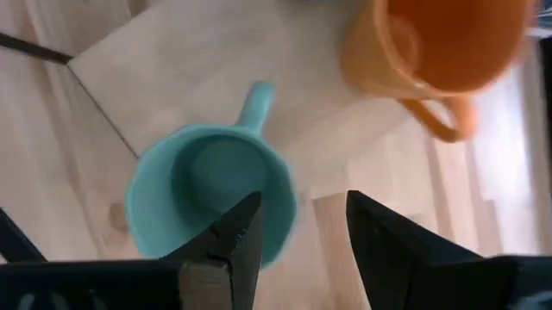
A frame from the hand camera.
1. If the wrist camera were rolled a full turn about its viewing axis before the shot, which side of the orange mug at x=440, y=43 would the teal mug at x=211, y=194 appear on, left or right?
left
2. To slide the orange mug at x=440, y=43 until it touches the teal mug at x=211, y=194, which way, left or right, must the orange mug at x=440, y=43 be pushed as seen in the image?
left
